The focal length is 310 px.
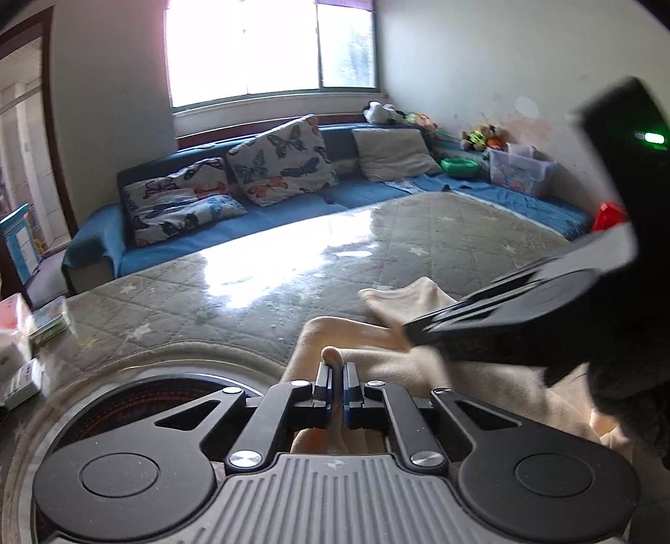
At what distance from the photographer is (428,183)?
1.80m

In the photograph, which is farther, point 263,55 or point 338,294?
point 263,55

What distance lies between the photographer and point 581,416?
0.15 m

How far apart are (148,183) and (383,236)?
5.107 ft

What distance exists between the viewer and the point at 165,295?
12.57 inches

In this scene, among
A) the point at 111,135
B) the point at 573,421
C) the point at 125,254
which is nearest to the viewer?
the point at 573,421

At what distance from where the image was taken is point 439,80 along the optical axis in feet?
6.79

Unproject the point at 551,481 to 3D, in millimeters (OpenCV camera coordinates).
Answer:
(47, 41, 46)

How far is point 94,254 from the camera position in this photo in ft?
2.93

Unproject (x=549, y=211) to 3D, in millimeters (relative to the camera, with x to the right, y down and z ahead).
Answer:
(1178, -468, 1376)

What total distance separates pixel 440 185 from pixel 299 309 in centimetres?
174.4

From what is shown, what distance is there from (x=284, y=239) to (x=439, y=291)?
0.24 m

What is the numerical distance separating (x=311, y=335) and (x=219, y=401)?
0.402ft

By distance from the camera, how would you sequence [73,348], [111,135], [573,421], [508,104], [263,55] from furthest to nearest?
[263,55], [508,104], [111,135], [73,348], [573,421]

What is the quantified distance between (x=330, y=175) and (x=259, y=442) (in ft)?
6.35

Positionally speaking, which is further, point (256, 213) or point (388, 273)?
point (256, 213)

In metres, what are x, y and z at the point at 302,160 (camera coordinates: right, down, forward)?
(-0.208, -0.819, 1.749)

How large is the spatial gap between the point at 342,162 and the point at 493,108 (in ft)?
4.08

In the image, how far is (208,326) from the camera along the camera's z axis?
0.889ft

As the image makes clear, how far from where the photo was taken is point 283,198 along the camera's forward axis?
5.455ft

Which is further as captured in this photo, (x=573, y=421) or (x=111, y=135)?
(x=111, y=135)

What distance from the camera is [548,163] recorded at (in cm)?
144.1

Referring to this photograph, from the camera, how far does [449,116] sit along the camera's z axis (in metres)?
2.17
